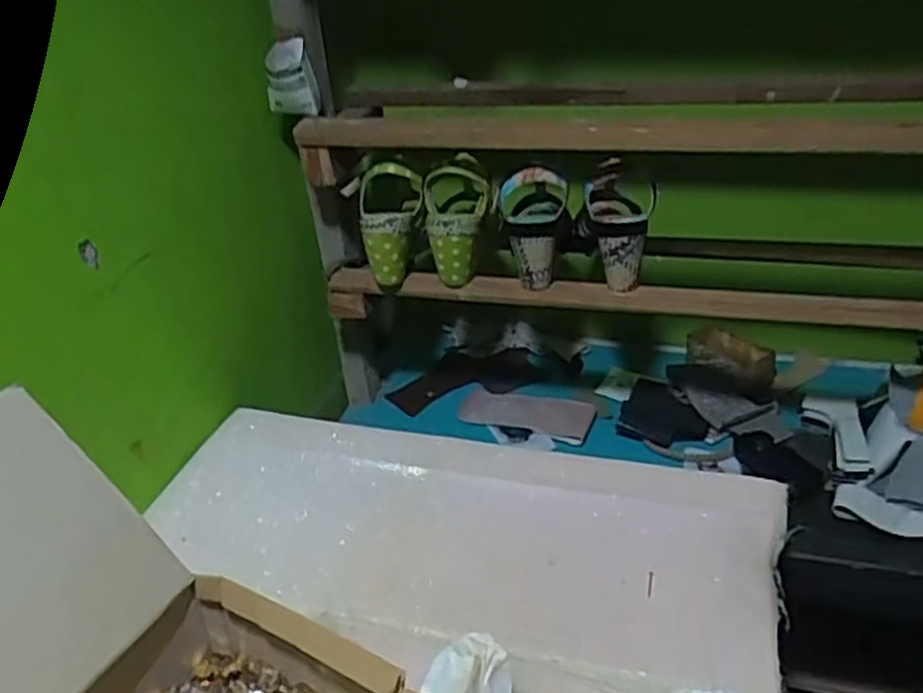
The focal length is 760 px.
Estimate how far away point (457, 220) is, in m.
0.854
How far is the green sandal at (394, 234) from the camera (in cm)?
90.0
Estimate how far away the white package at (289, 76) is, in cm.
84.4
